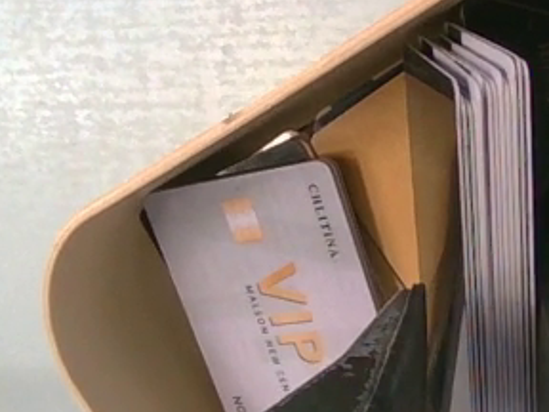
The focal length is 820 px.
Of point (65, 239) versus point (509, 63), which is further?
point (65, 239)

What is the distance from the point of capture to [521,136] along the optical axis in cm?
12.5

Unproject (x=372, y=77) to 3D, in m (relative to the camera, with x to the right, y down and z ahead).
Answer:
(0.022, -0.028, 0.180)

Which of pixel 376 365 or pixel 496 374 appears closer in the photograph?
pixel 376 365

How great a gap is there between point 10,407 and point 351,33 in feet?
0.614

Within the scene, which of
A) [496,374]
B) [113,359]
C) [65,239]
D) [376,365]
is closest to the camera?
[376,365]

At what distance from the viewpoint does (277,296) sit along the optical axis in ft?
0.676

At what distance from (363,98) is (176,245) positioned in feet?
0.210

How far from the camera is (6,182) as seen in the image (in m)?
0.271

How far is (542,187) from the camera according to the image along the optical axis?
0.535 ft

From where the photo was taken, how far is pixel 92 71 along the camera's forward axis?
0.790 ft

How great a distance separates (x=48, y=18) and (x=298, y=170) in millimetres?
92

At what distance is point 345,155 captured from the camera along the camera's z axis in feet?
0.627

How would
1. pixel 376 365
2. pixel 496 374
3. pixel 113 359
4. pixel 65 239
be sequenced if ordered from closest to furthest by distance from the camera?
pixel 376 365
pixel 496 374
pixel 65 239
pixel 113 359

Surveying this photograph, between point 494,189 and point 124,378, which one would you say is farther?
point 124,378

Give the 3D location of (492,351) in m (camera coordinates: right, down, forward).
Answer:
(0.035, 0.024, 0.129)

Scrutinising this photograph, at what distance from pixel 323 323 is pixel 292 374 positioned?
19 millimetres

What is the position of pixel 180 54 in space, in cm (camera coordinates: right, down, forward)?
(-2.3, -3.9, 22.4)

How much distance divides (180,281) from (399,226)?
2.40 inches

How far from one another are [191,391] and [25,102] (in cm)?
9.5

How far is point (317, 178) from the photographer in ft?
0.619

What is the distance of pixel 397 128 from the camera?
0.181 meters

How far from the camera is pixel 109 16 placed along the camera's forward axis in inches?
9.12
